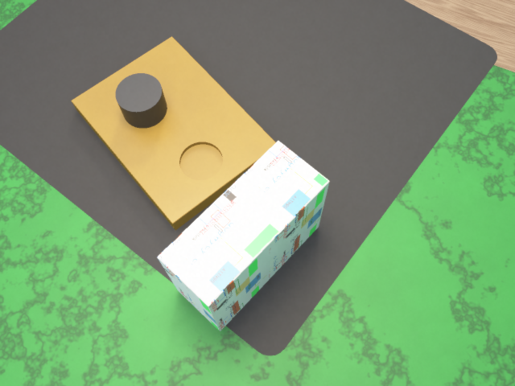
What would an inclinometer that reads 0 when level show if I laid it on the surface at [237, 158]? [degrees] 0
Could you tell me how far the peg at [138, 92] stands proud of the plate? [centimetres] 3.1
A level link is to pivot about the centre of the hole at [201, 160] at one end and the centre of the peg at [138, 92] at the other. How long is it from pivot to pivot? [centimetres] 8.8
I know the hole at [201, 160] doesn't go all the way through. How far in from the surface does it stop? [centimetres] 0.5
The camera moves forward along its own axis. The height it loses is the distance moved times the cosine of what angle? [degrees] 24
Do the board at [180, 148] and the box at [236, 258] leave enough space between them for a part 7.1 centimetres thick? No
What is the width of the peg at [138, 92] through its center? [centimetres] 4.7
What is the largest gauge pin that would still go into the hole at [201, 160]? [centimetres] 4.4
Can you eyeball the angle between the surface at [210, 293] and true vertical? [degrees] 90
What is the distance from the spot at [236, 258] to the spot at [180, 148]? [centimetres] 18.1
